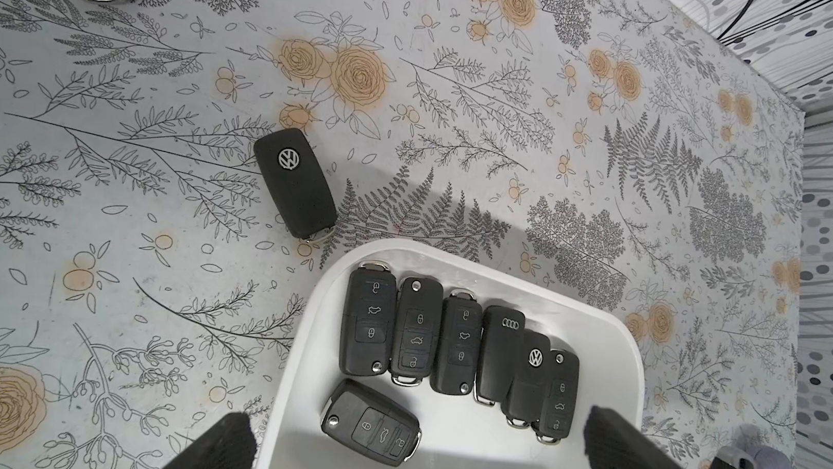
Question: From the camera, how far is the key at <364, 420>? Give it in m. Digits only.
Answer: 0.222

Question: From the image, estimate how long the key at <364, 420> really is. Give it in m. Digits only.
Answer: 0.069

